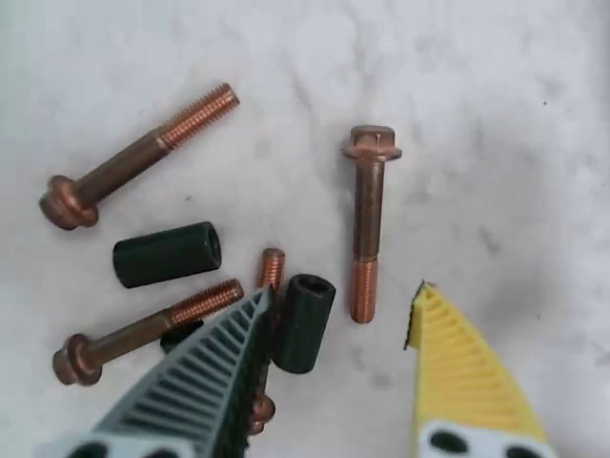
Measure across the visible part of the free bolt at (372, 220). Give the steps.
Actual span ≈ 7.7 cm
Edges: (372, 126), (372, 319)
Span in pixels = 319 - 126 = 193 px
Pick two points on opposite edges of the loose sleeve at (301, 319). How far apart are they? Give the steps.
Actual span ≈ 4.0 cm
Edges: (286, 371), (315, 275)
Span in pixels = sqrt((315 - 286)^2 + (371 - 275)^2) = 100 px
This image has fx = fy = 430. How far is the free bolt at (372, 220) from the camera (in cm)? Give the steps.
Depth = focal length * actual span / span in pixels = 430 * 7.7 / 193 = 17.2 cm
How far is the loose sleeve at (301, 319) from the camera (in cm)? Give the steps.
Depth = focal length * actual span / span in pixels = 430 * 4.0 / 100 = 17.2 cm
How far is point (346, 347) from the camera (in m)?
0.186
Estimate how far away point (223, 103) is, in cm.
15.5
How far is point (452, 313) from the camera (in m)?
0.110
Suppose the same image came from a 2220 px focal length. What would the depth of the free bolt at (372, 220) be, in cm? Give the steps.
Depth = focal length * actual span / span in pixels = 2220 * 7.7 / 193 = 88.6 cm
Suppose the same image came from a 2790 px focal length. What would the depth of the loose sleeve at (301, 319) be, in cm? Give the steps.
Depth = focal length * actual span / span in pixels = 2790 * 4.0 / 100 = 111.6 cm
